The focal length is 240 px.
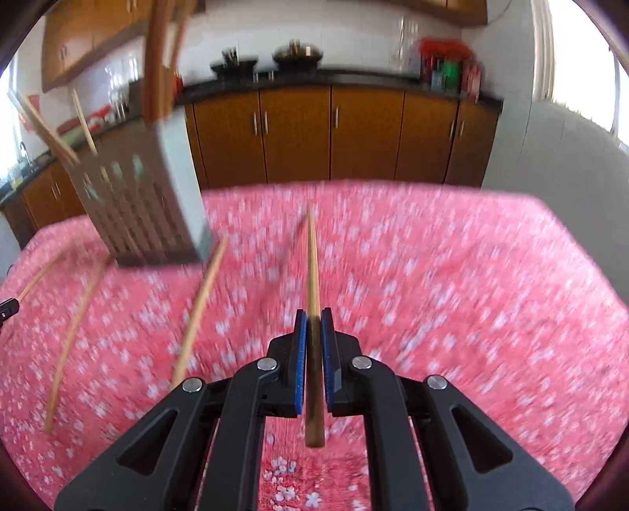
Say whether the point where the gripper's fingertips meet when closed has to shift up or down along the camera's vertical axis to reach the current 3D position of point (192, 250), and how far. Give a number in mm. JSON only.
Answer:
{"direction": "up", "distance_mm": 42}

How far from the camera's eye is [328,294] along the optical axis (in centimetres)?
20.4

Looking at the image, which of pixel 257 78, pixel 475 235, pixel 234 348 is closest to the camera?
pixel 234 348

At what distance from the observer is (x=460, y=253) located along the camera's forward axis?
0.800 feet

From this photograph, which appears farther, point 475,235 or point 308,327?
point 475,235

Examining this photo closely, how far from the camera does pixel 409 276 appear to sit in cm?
21.8

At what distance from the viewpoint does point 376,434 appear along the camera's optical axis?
0.047 metres

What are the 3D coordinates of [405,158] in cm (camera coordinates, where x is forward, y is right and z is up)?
(133.1, 56.1, 59.2)

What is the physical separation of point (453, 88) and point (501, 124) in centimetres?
44.6

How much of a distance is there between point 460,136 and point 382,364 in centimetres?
165.6

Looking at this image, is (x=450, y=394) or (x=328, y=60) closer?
(x=450, y=394)

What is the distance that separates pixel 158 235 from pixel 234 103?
46.54 inches

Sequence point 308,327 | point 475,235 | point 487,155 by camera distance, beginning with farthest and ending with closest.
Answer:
1. point 487,155
2. point 475,235
3. point 308,327

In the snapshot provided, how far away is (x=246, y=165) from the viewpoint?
1298 millimetres

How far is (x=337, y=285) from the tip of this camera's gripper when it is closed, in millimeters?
86

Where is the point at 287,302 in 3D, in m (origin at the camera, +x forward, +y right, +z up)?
(0.198, -0.022, -0.039)

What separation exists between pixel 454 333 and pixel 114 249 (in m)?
0.349

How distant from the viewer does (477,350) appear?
0.153 meters

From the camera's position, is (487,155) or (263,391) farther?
(487,155)

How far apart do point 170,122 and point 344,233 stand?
20.6 cm

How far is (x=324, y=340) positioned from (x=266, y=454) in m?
0.092

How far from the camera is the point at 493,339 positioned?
0.518 ft

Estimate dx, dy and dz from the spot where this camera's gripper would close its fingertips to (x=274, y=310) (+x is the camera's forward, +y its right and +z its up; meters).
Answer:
(0.062, -0.033, -0.008)

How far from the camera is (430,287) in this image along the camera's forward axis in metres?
0.207

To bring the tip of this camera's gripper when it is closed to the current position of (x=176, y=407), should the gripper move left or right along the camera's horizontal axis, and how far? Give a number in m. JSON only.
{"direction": "left", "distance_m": 0.041}

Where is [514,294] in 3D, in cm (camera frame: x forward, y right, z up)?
(19.4, 21.6, -4.2)

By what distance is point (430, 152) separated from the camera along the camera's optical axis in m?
1.298
